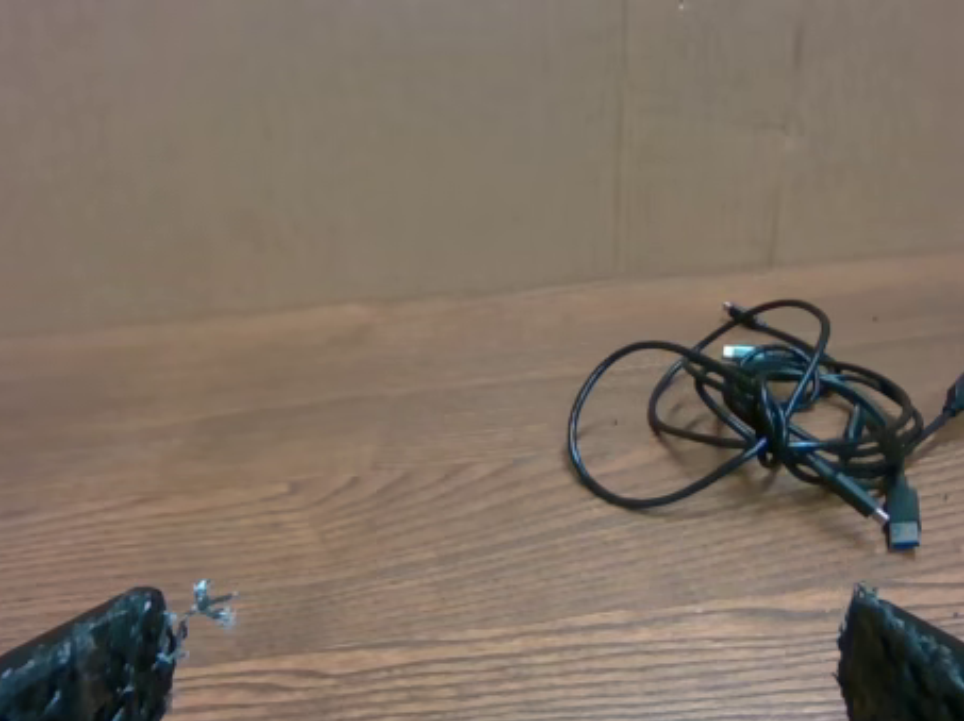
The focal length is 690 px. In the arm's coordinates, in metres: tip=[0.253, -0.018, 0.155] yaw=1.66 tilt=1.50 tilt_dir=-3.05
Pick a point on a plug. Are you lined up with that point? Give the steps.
Plug: at (903, 498)
Spot straight below the gripper: below the picture
Gap right in the picture: about 0.189 m
Gap up in the picture: about 0.202 m
Picture right, in the arm's axes = (cos(yaw), sin(yaw)) = (cos(1.66), sin(1.66)) = (-0.089, 0.996)
Picture up, in the arm's axes = (-sin(yaw), cos(yaw)) = (-0.996, -0.089)
Move = gap right * picture right + gap up * picture up = 0.189 * (-0.089, 0.996) + 0.202 * (-0.996, -0.089) = (-0.218, 0.170) m
Target = tip + move = (0.253, -0.018) + (-0.218, 0.170) = (0.035, 0.152) m
Length of the move = sqrt((-0.218)^2 + 0.170^2) = 0.276 m
Lined up (within 0.02 m)? 0.276 >= 0.02, so no
